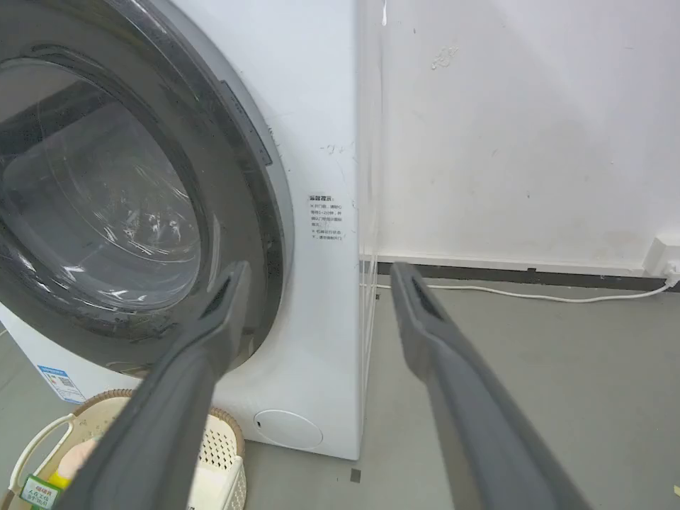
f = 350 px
What's the distance between the wall socket at pixel (675, 253) and the surface at (615, 439)?
The surface at (615, 439) lies at a distance from the wall socket at pixel (675, 253) of about 46.5 centimeters.
Tell me if the wall socket at pixel (675, 253) is farther away than the surface at (299, 486).
yes
What's the camera's distance to the surface at (70, 343)?
Measured from the camera, the surface at (70, 343) is 44.6 centimeters away.
From where this photo was taken, how far away is the surface at (615, 439)?
The z-distance from the camera to the surface at (615, 439) is 60.7 centimeters.
